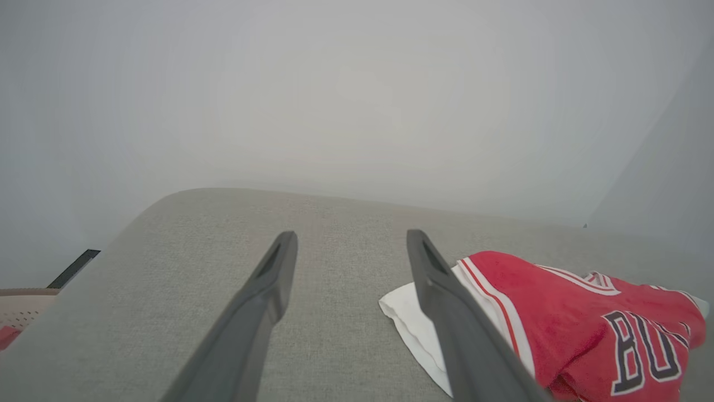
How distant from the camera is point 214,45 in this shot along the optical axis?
0.449 meters

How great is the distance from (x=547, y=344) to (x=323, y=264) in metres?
0.224

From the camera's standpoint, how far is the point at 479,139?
0.596 m

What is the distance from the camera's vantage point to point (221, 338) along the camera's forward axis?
2.54 inches

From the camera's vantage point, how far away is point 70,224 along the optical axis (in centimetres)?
62.4

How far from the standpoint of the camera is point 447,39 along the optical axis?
1.565 ft

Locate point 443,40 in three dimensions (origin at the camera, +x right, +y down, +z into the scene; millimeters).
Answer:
(155, -268, 477)

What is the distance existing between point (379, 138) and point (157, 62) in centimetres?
41.9

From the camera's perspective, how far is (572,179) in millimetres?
683

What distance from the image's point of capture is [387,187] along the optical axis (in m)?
0.639

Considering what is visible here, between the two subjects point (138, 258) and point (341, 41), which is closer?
point (138, 258)

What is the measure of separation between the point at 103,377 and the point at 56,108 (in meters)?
0.545

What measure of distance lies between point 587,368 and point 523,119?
515 mm

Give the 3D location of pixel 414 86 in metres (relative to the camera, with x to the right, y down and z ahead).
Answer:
(0.112, -0.201, 0.519)

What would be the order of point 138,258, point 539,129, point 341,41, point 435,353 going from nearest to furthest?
point 435,353 → point 138,258 → point 341,41 → point 539,129

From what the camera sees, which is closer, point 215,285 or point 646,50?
point 215,285

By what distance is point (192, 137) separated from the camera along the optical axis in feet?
1.758

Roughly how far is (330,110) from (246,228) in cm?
27.9

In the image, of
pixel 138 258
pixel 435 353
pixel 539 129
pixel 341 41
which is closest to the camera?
pixel 435 353

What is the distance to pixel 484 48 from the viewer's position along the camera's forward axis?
492 millimetres

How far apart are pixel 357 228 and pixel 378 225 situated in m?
0.031

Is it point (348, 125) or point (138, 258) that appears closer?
point (138, 258)

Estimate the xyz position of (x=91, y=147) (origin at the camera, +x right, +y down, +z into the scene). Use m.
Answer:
(-0.530, -0.091, 0.531)
